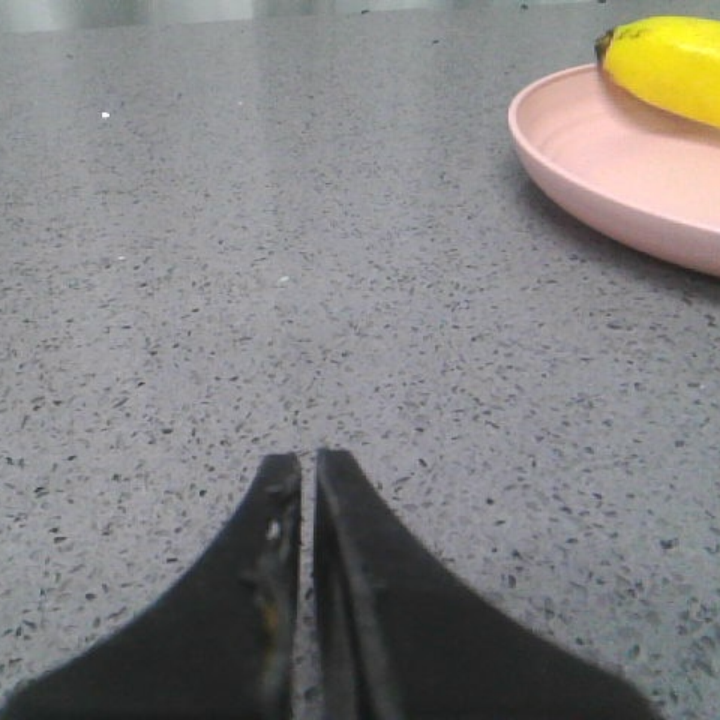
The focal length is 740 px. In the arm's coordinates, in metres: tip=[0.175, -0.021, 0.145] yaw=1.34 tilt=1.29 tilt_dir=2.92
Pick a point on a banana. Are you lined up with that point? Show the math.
Banana: pixel (699, 69)
Going straight down, the gripper lands at: (295, 681)
Offset right in the image ≈ 0.171 m
Offset up in the image ≈ 0.249 m
Image right, in the arm's axes = (cos(yaw), sin(yaw)) = (cos(1.34), sin(1.34)) = (0.229, 0.973)
Image up, in the arm's axes = (-sin(yaw), cos(yaw)) = (-0.973, 0.229)
Move = offset right × image right + offset up × image up = 0.171 × (0.229, 0.973) + 0.249 × (-0.973, 0.229) = (-0.203, 0.223) m
New position = tip + move = (0.175, -0.021) + (-0.203, 0.223) = (-0.028, 0.202) m
Distance to move = √((-0.203)² + 0.223²) = 0.302 m
Lined up (within 0.02 m)? 0.302 ≥ 0.02, so no
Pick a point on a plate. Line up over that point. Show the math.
Plate: pixel (632, 165)
Going straight down, the gripper lands at: (295, 681)
Offset right in the image ≈ 0.147 m
Offset up in the image ≈ 0.234 m
Image right, in the arm's axes = (cos(yaw), sin(yaw)) = (cos(1.34), sin(1.34)) = (0.229, 0.973)
Image up, in the arm's axes = (-sin(yaw), cos(yaw)) = (-0.973, 0.229)
Move = offset right × image right + offset up × image up = 0.147 × (0.229, 0.973) + 0.234 × (-0.973, 0.229) = (-0.194, 0.197) m
New position = tip + move = (0.175, -0.021) + (-0.194, 0.197) = (-0.019, 0.176) m
Distance to move = √((-0.194)² + 0.197²) = 0.276 m
Lined up before moving (within 0.02 m)? 0.276 ≥ 0.02, so no
